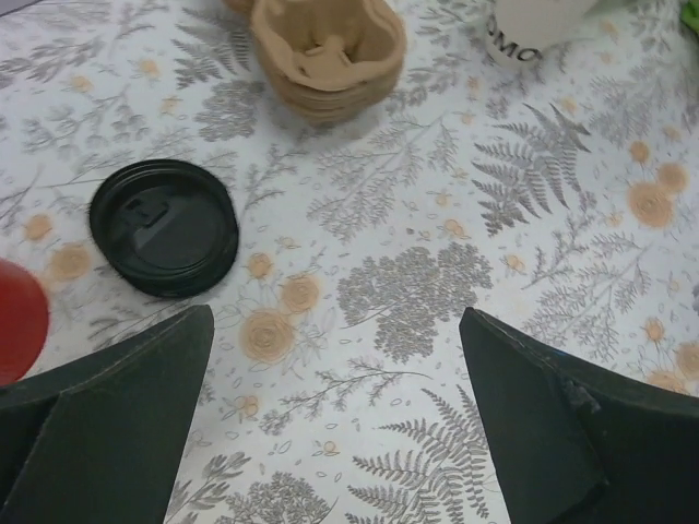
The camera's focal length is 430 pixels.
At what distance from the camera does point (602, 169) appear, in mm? 399 millimetres from the camera.
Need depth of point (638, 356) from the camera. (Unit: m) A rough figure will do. The camera is 0.35 metres from point (638, 356).
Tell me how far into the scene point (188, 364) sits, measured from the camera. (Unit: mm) Roughly 128 millimetres.
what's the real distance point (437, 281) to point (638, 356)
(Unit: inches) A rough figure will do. Approximately 7 inches.
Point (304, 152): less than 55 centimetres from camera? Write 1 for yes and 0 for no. 1
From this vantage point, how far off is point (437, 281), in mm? I'd estimate 352 millimetres.
